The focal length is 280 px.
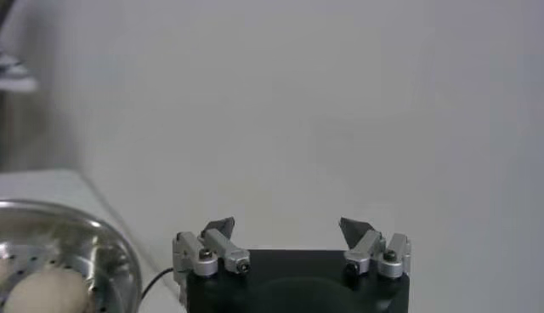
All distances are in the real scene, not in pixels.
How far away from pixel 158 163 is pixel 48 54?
2.150ft

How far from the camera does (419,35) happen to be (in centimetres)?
31.5

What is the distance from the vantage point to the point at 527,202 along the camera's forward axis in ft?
0.875

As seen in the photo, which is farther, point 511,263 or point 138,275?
point 138,275

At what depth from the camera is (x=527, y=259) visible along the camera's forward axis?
26.7 cm

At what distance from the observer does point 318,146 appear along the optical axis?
38.8 centimetres

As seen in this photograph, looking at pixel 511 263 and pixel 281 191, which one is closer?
pixel 511 263

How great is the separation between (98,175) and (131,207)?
0.566 ft

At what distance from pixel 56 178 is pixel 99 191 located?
126mm

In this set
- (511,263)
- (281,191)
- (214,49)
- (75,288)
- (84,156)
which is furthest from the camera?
(84,156)

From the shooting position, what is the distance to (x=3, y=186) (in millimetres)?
660

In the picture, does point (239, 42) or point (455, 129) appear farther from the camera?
point (239, 42)

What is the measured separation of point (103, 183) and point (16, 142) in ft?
2.240

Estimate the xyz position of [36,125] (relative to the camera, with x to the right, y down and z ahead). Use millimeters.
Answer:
(-851, -115, 981)

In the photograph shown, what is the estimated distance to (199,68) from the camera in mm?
521

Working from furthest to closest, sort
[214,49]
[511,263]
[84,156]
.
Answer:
[84,156] > [214,49] > [511,263]

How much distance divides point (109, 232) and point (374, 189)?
35.3 cm

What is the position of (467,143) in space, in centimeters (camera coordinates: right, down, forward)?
(20.2, -1.5, 29.1)

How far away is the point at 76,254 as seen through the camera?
0.360 metres

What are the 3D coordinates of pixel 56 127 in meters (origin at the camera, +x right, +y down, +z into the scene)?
(-0.704, -0.098, 0.887)

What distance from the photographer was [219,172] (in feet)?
1.645

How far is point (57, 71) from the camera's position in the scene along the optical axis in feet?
2.828

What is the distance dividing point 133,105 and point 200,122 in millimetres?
237
